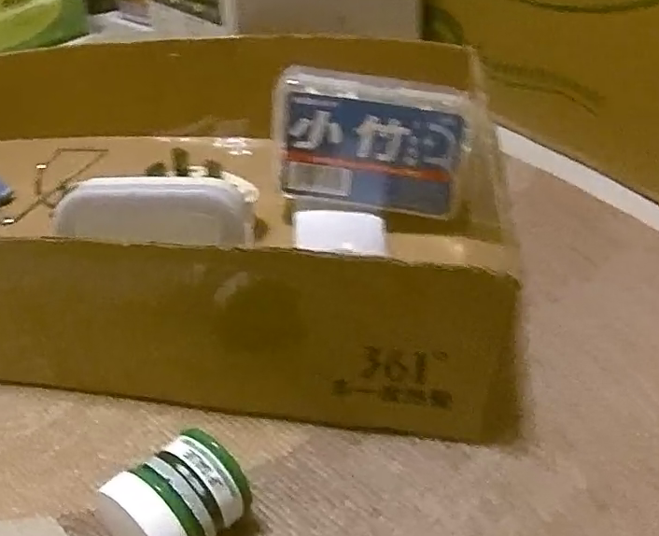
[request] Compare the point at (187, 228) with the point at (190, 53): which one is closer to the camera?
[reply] the point at (187, 228)
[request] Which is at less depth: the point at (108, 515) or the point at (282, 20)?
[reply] the point at (108, 515)
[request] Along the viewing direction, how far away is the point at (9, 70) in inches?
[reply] 14.8 in
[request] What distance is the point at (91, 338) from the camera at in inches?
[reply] 8.2 in
